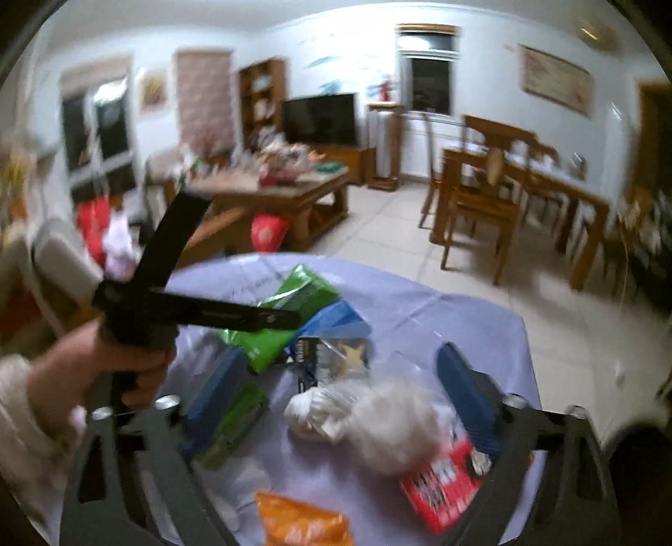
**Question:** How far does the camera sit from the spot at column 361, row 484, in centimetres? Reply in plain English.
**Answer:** Looking through the camera, the spot at column 361, row 484 is about 14.9 cm away.

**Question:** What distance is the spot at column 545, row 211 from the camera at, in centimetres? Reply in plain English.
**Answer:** The camera sees the spot at column 545, row 211 at a depth of 239.1 cm.

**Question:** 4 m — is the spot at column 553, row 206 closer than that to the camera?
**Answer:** Yes.

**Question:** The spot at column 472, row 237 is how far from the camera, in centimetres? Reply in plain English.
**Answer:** The camera is separated from the spot at column 472, row 237 by 200.8 cm.

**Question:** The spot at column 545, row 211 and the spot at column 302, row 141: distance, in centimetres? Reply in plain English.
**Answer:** The distance separating the spot at column 545, row 211 and the spot at column 302, row 141 is roughly 340.4 cm.

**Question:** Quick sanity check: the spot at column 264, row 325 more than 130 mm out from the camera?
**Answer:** Yes.

